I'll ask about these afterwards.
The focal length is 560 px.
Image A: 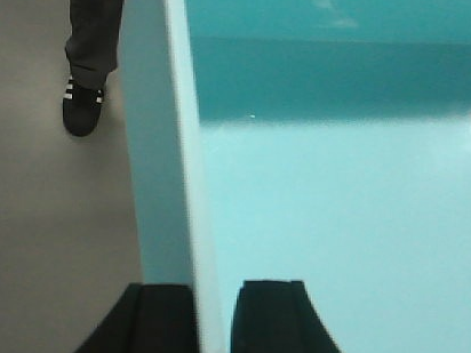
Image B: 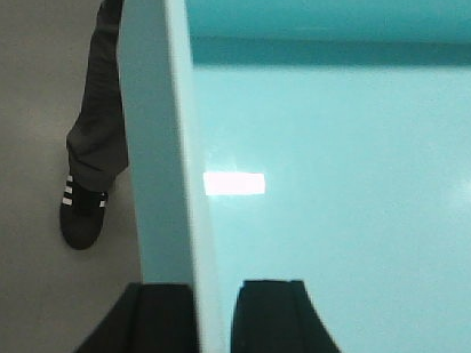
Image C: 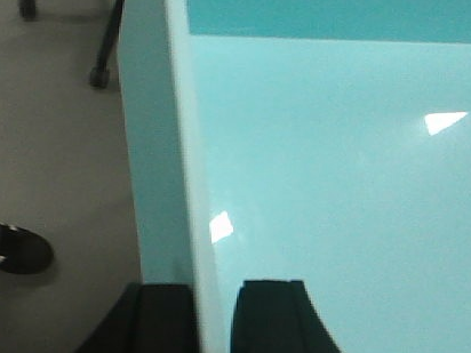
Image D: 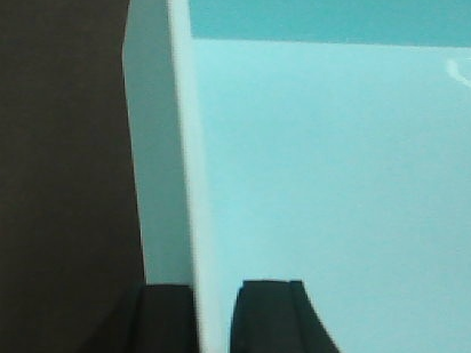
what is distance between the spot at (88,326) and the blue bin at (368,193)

287 millimetres

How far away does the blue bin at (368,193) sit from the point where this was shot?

233 millimetres

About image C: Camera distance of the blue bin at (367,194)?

234 millimetres

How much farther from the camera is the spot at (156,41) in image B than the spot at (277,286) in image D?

50 millimetres

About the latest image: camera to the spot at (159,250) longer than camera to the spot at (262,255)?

No

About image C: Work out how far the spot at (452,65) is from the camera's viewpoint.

269 millimetres

